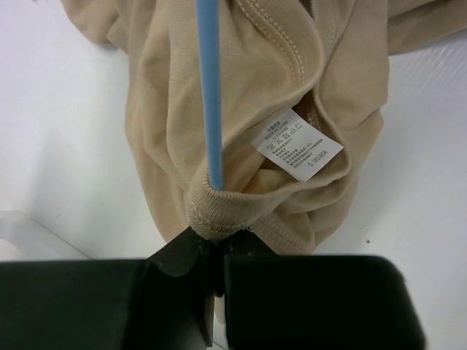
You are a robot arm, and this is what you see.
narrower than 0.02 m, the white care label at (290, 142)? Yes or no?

No.

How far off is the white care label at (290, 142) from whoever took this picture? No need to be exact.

Looks like 5 in.

